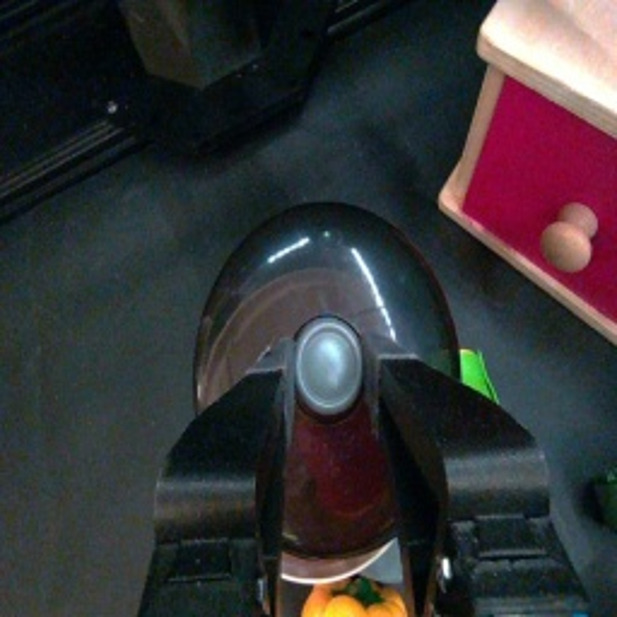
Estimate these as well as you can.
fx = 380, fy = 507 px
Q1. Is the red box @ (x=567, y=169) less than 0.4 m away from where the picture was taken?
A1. Yes.

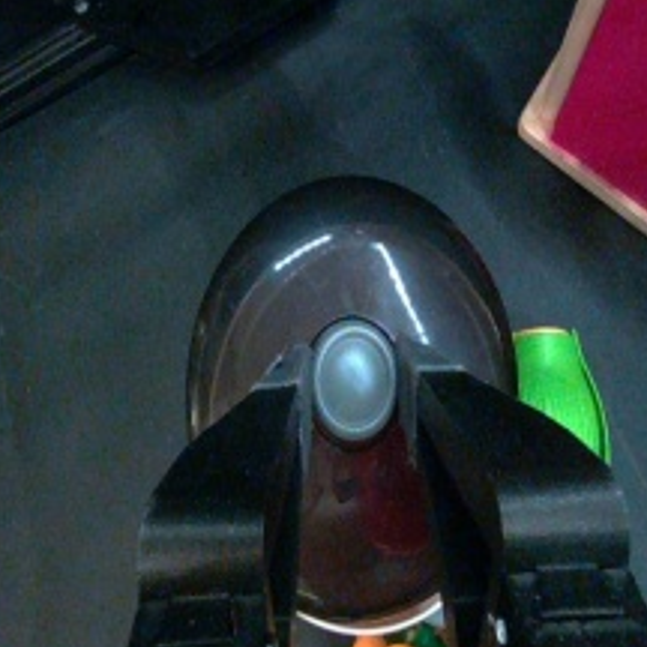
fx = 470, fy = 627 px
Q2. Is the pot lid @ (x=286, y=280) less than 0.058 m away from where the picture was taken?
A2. No.

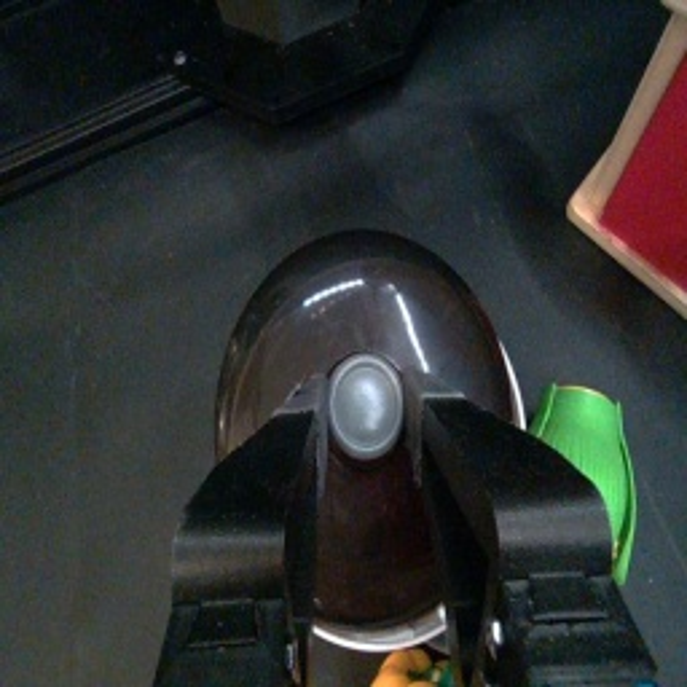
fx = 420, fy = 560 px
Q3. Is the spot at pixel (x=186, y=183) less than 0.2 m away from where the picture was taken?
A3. No.

